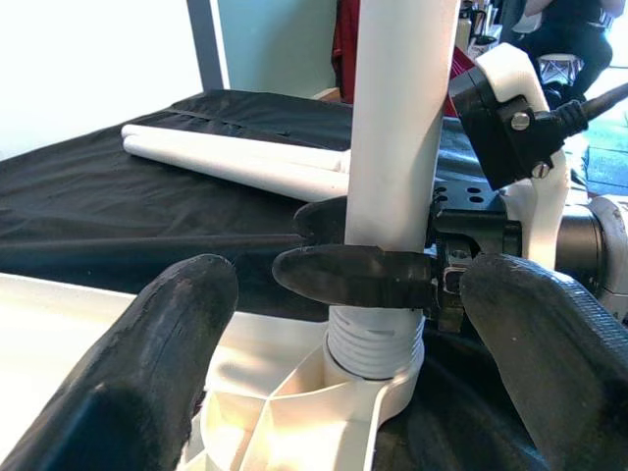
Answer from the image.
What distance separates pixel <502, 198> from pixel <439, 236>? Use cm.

3.1 centimeters

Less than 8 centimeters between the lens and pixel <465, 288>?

No

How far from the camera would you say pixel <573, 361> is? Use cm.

6.4 centimeters

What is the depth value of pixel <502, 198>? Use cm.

16.1 centimeters

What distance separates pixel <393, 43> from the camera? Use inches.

5.0 inches

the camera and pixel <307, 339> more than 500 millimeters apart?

No

